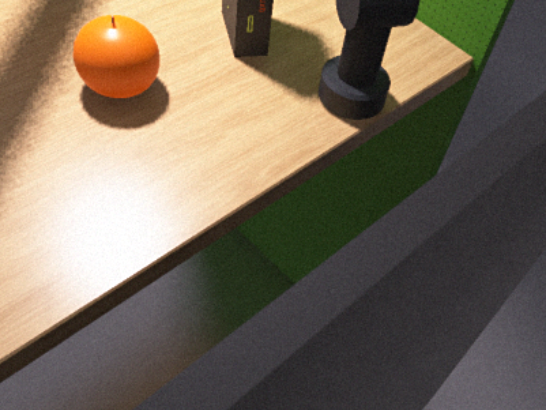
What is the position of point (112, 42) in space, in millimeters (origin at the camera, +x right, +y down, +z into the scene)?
(-148, -151, 607)

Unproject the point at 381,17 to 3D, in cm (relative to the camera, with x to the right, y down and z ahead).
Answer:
(10.2, -17.5, 58.3)

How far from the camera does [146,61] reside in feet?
2.043

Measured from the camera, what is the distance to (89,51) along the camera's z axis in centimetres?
60.9

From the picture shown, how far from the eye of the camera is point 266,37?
709mm

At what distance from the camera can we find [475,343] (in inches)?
55.19

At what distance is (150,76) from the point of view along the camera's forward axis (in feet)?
2.088

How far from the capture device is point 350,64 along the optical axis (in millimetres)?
642

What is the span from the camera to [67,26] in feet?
2.380

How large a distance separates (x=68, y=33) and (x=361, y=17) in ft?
1.102

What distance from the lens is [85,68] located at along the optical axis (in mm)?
618

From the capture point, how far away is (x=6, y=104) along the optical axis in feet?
2.110

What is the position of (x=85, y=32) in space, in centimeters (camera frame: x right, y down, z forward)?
(-17.6, -16.3, 61.7)

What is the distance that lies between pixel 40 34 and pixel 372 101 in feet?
1.203
